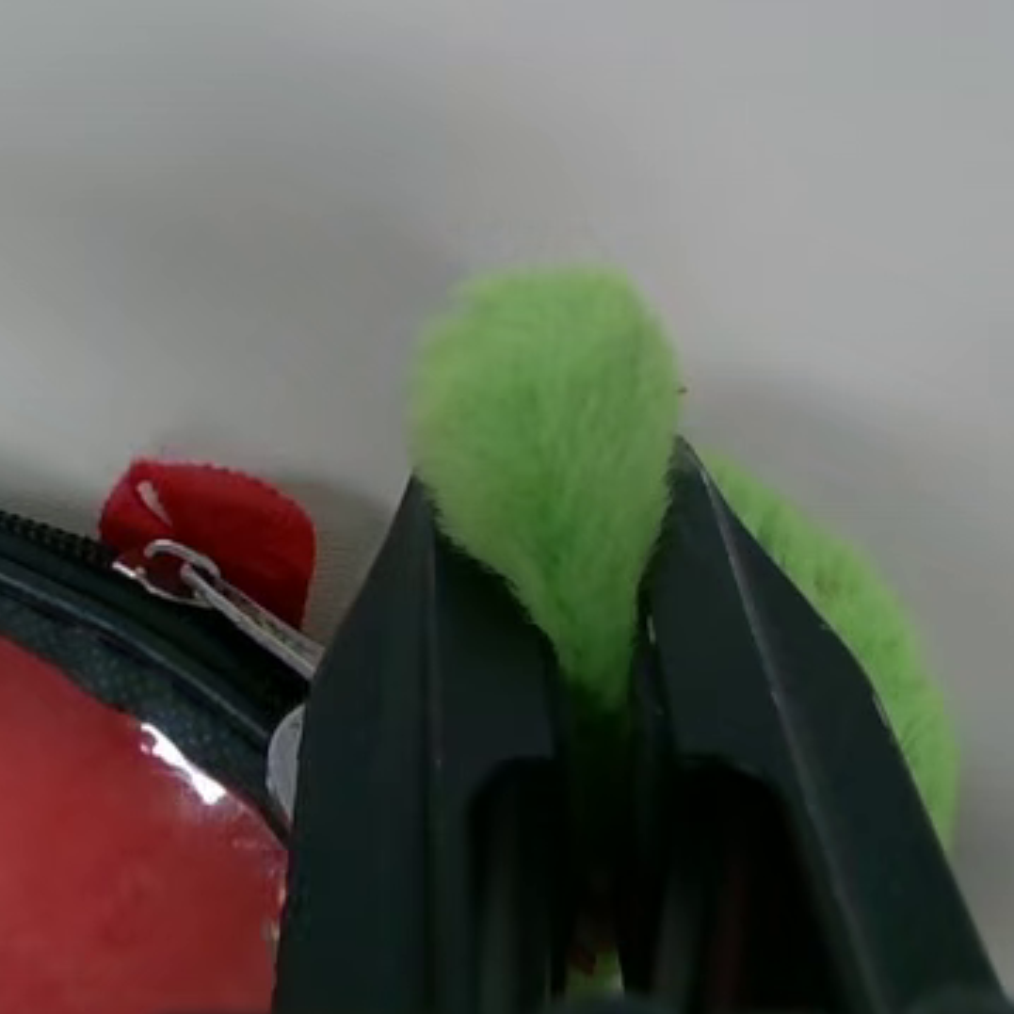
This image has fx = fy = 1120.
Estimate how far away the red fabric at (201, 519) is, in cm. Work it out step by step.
Physical size ≈ 2.2 cm
Edges: (117, 484), (312, 567)
Size in pixels = √((312 - 117)² + (567 - 484)²) = 212 px
Distance from the camera = focal length × physical size / size in pixels = 1120 × 2.2 / 212 = 11.6 cm
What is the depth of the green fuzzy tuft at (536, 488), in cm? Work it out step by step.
Physical size ≈ 1.5 cm
Edges: (418, 472), (664, 506)
Size in pixels = √((664 - 418)² + (506 - 472)²) = 248 px
Distance from the camera = focal length × physical size / size in pixels = 1120 × 1.5 / 248 = 6.8 cm
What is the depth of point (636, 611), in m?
0.07
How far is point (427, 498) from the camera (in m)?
0.07
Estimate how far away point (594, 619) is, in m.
0.07
